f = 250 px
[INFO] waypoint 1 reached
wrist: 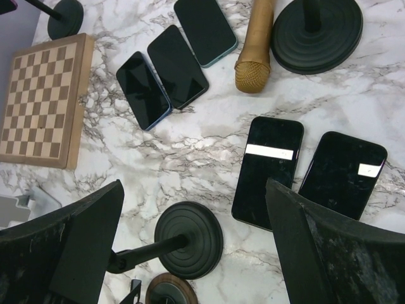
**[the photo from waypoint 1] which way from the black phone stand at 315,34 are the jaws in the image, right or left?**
left

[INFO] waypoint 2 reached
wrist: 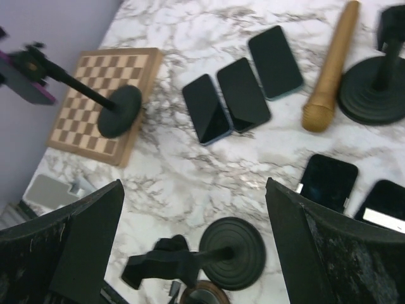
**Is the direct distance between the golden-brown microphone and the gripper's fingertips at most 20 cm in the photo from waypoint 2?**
no

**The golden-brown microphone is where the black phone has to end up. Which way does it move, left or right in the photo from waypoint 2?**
right

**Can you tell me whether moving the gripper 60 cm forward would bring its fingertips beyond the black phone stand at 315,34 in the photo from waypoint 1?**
yes

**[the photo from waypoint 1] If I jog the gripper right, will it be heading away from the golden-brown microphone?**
no

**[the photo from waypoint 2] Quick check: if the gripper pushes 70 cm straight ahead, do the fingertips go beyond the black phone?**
yes

